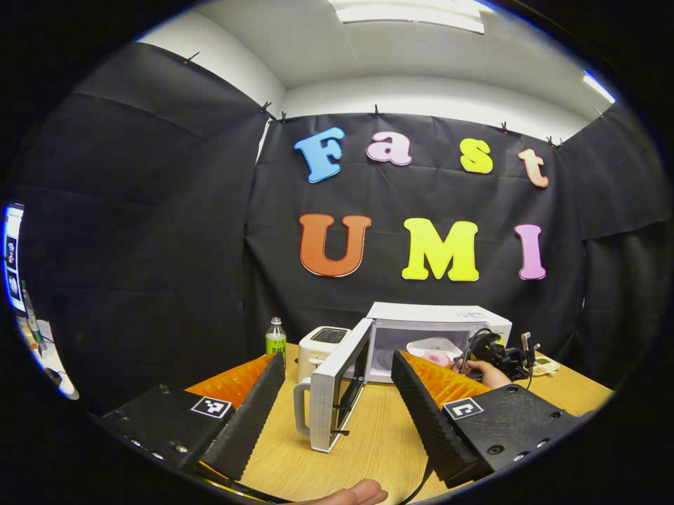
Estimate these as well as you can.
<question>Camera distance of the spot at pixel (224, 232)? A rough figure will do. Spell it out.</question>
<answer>Ninety-two centimetres.</answer>
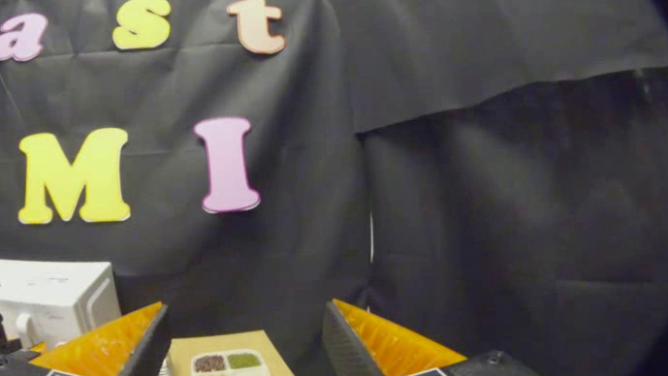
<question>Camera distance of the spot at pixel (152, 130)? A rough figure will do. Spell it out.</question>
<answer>Seventy-seven centimetres.</answer>
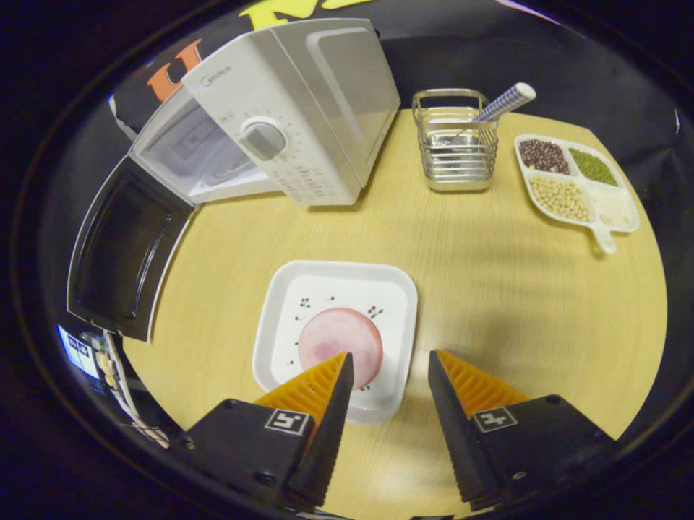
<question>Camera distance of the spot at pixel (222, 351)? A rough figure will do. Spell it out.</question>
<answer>Twenty-three centimetres.</answer>
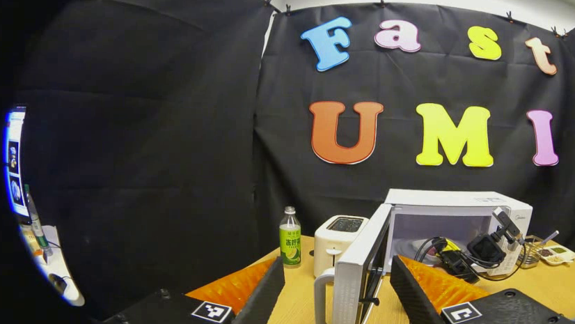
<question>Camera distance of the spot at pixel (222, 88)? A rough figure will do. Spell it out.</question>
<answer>Ninety-two centimetres.</answer>
